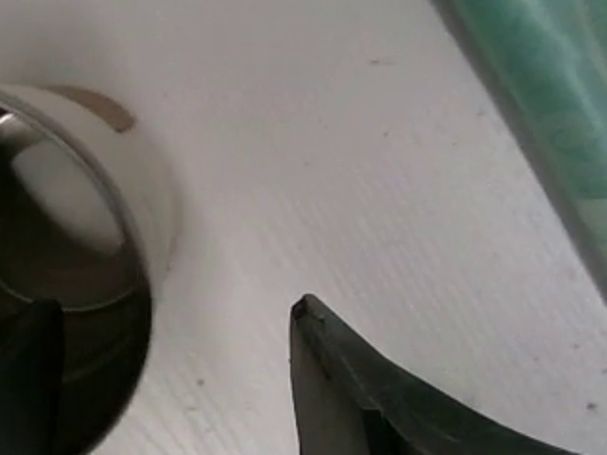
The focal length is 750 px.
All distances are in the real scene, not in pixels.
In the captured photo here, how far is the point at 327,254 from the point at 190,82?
0.196 feet

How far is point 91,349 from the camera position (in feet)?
0.60

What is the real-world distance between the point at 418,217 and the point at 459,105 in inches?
1.22

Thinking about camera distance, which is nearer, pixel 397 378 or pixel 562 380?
pixel 397 378

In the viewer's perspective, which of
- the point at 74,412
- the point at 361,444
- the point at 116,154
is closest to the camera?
the point at 361,444

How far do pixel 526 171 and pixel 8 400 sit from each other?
0.15 meters

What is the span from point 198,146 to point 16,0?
64 mm

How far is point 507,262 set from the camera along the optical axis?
0.21 metres

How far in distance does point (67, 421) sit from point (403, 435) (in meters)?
0.09

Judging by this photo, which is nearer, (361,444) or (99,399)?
(361,444)

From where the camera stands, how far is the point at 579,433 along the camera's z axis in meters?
0.22

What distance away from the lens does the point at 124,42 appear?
0.649 feet

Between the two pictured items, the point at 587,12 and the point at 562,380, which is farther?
the point at 562,380

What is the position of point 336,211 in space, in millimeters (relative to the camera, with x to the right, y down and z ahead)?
(8, -4, 206)

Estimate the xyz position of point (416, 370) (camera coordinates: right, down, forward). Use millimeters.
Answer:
(30, 39, 213)

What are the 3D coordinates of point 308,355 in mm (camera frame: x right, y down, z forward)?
(0, 20, 118)

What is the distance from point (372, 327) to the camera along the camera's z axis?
211 millimetres

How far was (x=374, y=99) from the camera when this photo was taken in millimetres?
200

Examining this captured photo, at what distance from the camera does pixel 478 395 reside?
21.4 cm

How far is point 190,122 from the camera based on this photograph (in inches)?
7.93

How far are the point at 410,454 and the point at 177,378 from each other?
0.491 feet

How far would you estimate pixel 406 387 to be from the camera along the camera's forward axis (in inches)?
3.87

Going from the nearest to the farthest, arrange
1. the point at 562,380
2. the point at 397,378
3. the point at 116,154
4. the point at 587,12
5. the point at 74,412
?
the point at 397,378
the point at 74,412
the point at 116,154
the point at 587,12
the point at 562,380
